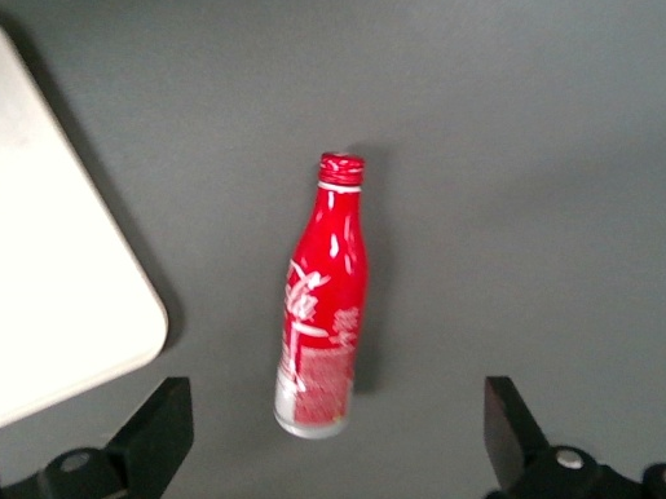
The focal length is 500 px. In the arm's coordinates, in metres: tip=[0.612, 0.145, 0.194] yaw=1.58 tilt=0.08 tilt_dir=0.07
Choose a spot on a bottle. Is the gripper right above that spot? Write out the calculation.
Bottle: at (327, 265)
Spot straight below the gripper: (347, 252)
Error right in the picture ≈ -0.012 m
Error up in the picture ≈ -0.007 m
Picture right, in the arm's axes = (cos(yaw), sin(yaw)) = (cos(1.58), sin(1.58)) = (-0.009, 1.000)
Picture up, in the arm's axes = (-sin(yaw), cos(yaw)) = (-1.000, -0.009)
Move = error right × picture right + error up × picture up = -0.012 × (-0.009, 1.000) + (-0.007) × (-1.000, -0.009) = (0.007, -0.012) m
Goal = tip + move = (0.612, 0.145) + (0.007, -0.012) = (0.619, 0.133) m
Length of the move = √(0.007² + (-0.012)²) = 0.014 m
Lined up (within 0.02 m)? 0.014 < 0.02, so yes
